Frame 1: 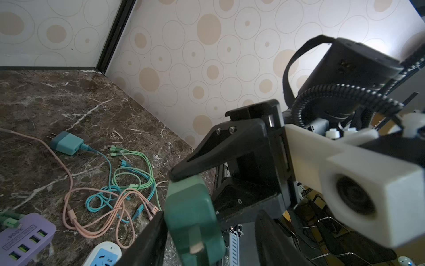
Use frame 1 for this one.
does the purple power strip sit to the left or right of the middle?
left

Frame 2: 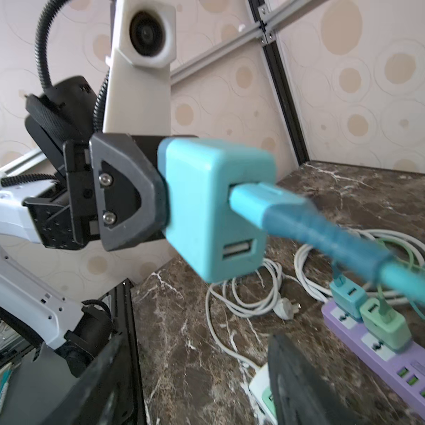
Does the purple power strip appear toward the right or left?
right

